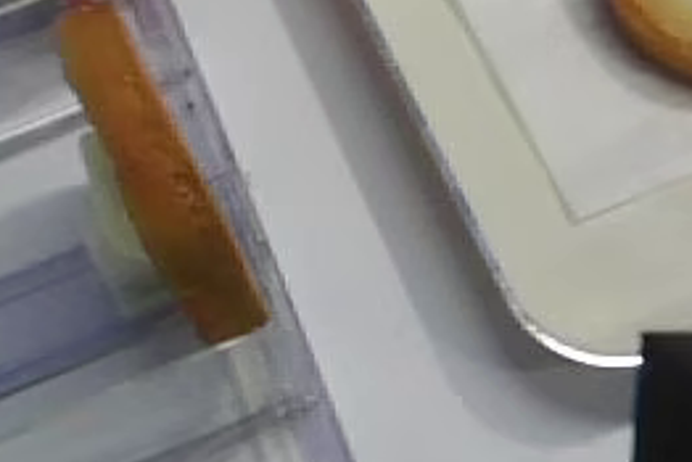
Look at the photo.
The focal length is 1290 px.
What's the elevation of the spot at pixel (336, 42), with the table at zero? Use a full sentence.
The spot at pixel (336, 42) is 0.0 cm above the table.
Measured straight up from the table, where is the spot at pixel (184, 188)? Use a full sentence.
Measured up from the table, the spot at pixel (184, 188) is at 9.1 cm.
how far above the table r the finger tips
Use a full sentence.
To bring its tips level with the table, the hand must descend 23.8 cm.
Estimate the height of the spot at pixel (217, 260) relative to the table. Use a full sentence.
The spot at pixel (217, 260) is 7.5 cm above the table.
